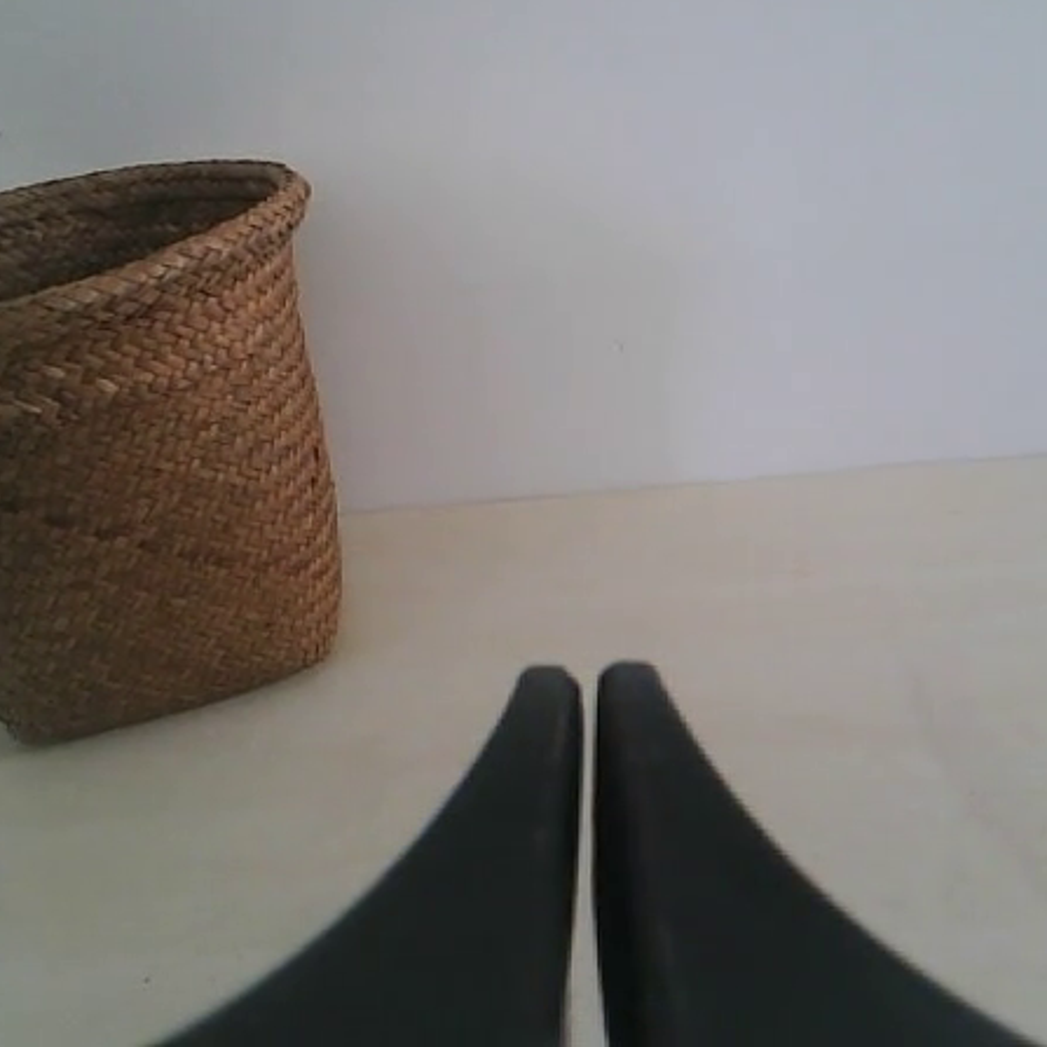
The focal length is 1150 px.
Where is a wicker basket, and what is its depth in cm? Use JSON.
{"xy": [101, 450], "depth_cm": 50.4}
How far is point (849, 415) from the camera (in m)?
0.738
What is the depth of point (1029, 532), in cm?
66.7
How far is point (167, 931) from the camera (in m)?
0.469
